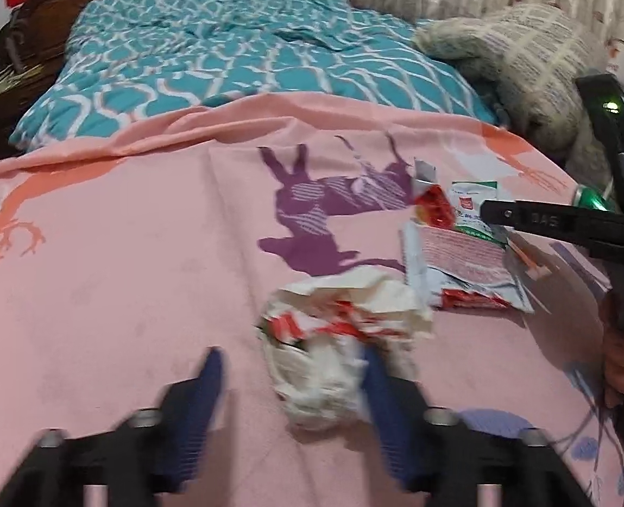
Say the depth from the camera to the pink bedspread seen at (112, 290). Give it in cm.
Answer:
16.6cm.
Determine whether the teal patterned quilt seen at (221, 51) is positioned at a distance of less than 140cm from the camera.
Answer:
Yes.
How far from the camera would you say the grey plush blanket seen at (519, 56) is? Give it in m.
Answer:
0.470m.
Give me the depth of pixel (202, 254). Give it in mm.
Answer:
192mm.
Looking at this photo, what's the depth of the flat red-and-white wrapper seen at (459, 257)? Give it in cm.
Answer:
19.9cm.
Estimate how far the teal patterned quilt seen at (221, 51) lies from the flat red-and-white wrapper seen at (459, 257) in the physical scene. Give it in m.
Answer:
0.743m.
